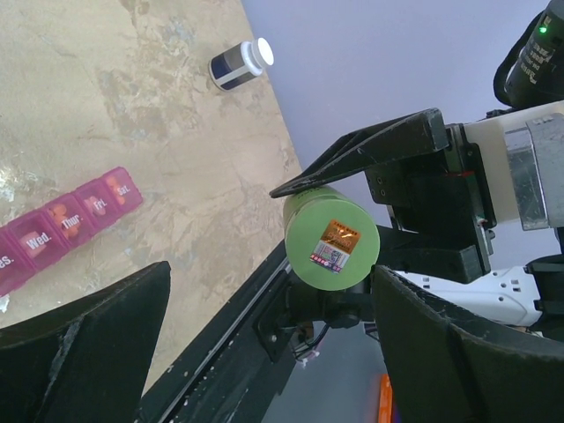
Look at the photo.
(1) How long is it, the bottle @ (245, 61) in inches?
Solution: Around 3.8 inches.
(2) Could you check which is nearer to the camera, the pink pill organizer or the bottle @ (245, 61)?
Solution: The pink pill organizer.
